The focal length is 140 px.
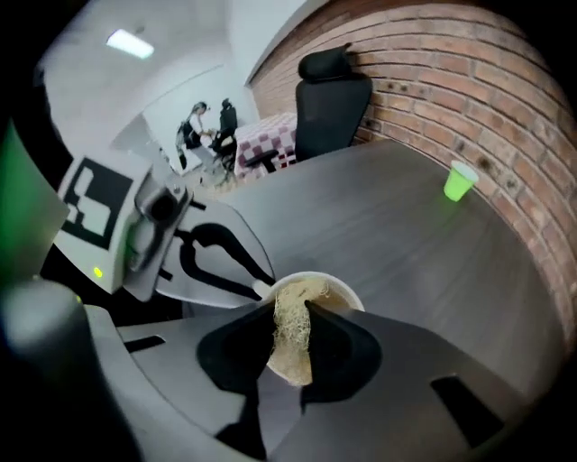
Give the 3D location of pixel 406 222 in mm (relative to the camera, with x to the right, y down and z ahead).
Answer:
(235, -22, 228)

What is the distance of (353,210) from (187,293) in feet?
0.988

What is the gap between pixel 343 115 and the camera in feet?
1.666

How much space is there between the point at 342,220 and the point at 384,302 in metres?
0.165

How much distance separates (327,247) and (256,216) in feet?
0.606

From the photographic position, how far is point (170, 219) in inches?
3.78

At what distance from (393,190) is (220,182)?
9.085ft

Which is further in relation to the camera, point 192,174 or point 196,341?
point 192,174

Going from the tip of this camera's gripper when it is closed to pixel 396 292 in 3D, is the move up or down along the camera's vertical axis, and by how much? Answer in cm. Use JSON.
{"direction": "down", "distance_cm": 3.7}

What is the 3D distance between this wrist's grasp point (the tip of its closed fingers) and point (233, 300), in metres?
0.048

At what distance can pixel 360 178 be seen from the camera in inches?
13.04

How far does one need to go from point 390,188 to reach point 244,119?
12.986 ft

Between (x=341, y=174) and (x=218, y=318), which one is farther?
(x=341, y=174)

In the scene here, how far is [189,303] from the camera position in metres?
0.220

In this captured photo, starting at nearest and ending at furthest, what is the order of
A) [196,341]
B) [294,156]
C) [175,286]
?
[196,341] < [175,286] < [294,156]

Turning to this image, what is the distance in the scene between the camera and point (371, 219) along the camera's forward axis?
25.0cm

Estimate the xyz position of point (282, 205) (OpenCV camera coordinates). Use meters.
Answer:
(-0.018, -0.067, 0.327)

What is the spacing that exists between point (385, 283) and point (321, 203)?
8.11 inches

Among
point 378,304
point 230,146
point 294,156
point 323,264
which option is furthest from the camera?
point 230,146

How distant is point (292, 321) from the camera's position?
84 mm

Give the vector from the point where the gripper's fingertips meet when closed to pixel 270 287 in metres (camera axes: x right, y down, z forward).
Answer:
(-0.014, 0.003, 0.028)

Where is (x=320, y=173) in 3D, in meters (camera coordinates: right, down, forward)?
(0.088, -0.173, 0.376)

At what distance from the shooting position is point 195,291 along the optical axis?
100 millimetres

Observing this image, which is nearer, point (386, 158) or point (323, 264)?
point (323, 264)

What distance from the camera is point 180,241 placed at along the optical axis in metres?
0.104

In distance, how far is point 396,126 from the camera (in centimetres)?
41.1

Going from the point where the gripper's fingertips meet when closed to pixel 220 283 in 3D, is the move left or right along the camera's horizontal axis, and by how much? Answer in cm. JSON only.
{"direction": "left", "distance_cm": 5.9}
